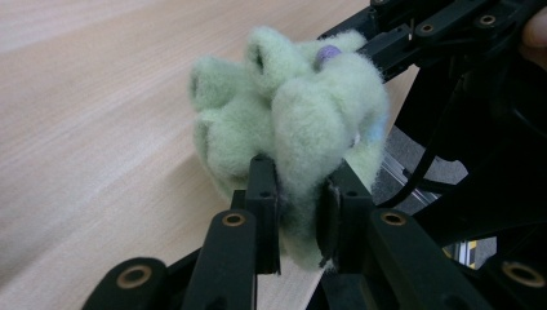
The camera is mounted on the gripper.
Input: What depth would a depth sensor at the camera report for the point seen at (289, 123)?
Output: ~7.3 cm
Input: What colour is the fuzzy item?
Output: The fuzzy item is pale green.
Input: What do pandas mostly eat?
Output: Mostly bamboo
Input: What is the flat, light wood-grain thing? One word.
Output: Table
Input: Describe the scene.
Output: Black gripper jaws are holding a soft, fuzzy, pale green item over a light wood-grain surface. Another black mechanical part is at the upper right, touching or close to the item. Part of a person's hand shows at the right edge.
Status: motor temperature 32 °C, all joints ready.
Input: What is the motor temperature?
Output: The motor temperature is 32 °C.
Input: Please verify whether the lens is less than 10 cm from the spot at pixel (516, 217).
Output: no
